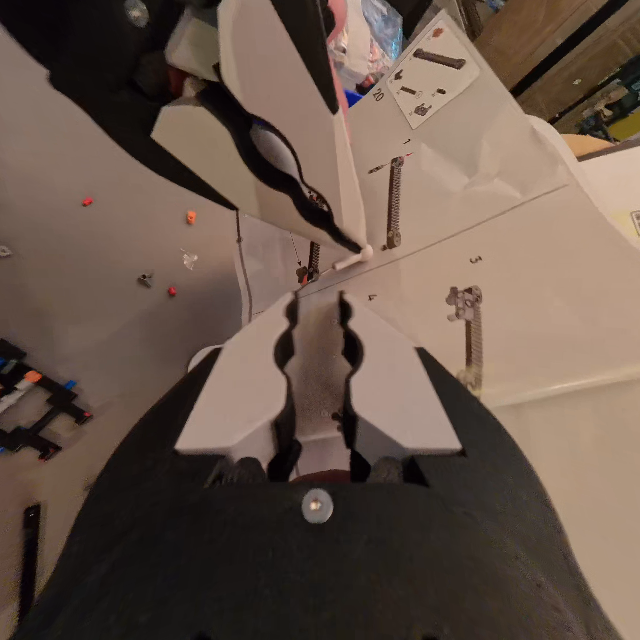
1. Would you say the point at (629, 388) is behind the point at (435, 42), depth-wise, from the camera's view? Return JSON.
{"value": false}
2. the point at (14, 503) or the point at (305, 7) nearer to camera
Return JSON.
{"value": "point at (305, 7)"}
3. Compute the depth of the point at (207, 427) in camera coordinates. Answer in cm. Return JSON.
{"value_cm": 6.7}
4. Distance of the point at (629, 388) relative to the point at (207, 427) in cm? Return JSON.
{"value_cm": 17.3}
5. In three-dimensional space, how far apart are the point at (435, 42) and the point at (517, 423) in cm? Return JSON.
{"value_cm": 23.8}
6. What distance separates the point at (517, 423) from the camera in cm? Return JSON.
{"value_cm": 13.1}
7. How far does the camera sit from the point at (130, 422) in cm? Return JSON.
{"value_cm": 27.6}
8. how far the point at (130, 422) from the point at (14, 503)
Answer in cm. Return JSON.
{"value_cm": 9.5}
